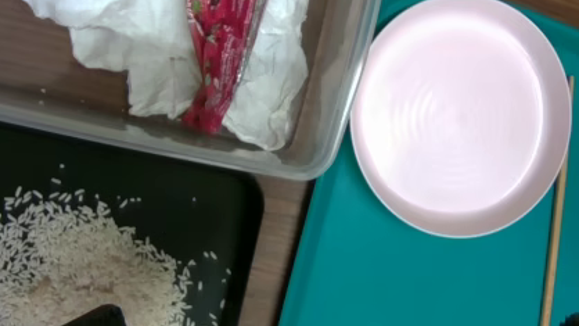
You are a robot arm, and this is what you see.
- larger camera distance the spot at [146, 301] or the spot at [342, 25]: spot at [146, 301]
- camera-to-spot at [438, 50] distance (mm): 342
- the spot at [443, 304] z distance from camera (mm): 361
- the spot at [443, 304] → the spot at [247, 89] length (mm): 235
